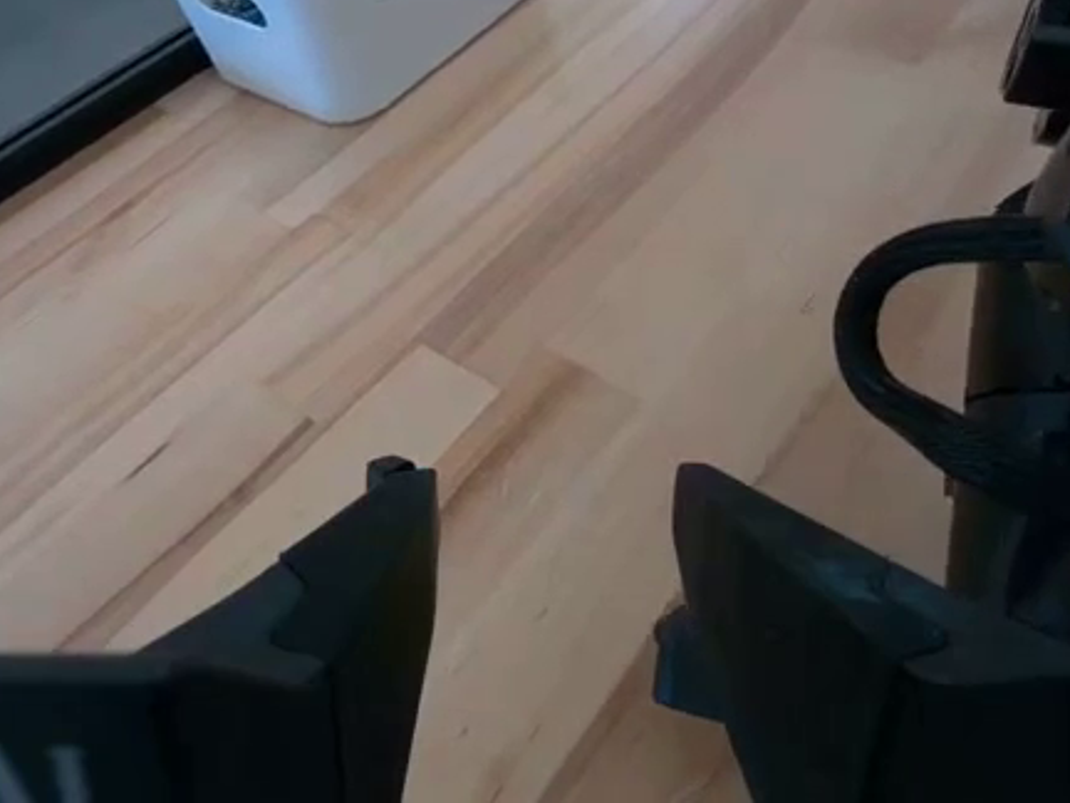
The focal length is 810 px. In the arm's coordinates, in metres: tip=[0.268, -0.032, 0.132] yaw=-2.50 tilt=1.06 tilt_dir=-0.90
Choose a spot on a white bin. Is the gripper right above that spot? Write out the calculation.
White bin: at (347, 45)
Spot straight below the gripper: (564, 779)
Offset right in the picture ≈ -0.086 m
Offset up in the picture ≈ 0.315 m
Picture right, in the arm's axes = (cos(yaw), sin(yaw)) = (cos(-2.50), sin(-2.50)) = (-0.801, -0.598)
Picture up, in the arm's axes = (-sin(yaw), cos(yaw)) = (0.598, -0.801)
Move = offset right × picture right + offset up × picture up = -0.086 × (-0.801, -0.598) + 0.315 × (0.598, -0.801) = (0.257, -0.201) m
Goal = tip + move = (0.268, -0.032) + (0.257, -0.201) = (0.525, -0.233) m
Length of the move = √(0.257² + (-0.201)²) = 0.326 m
Lined up (within 0.02 m)? 0.326 ≥ 0.02, so no
